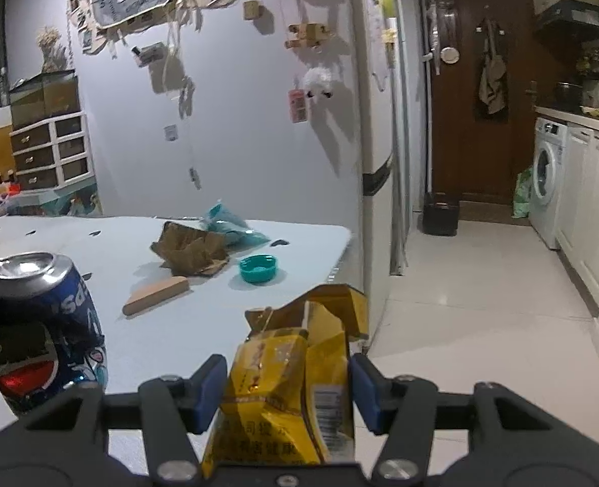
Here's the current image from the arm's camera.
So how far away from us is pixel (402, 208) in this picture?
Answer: About 189.3 cm from the camera.
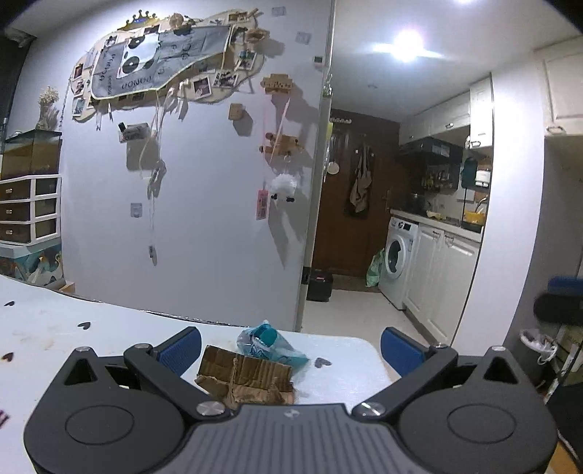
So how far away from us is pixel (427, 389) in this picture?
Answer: About 7.0 cm from the camera.
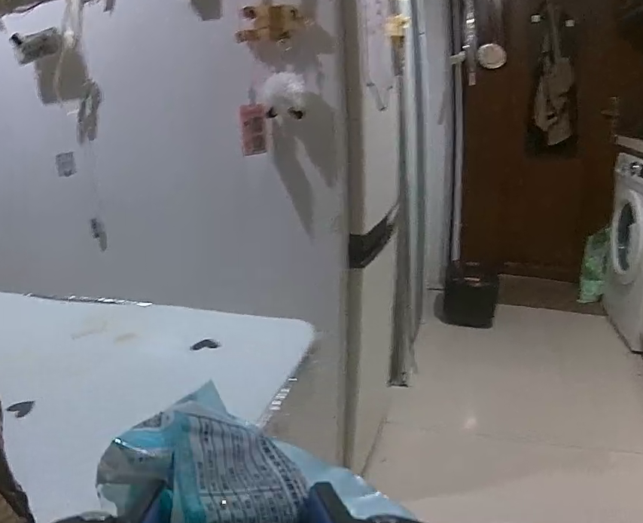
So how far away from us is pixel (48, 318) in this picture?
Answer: About 63.5 cm from the camera.
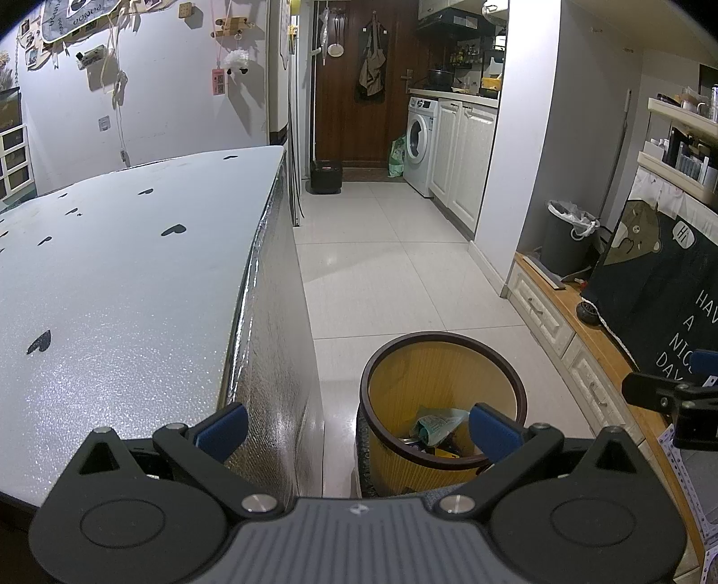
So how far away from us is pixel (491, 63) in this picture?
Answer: About 190.4 cm from the camera.
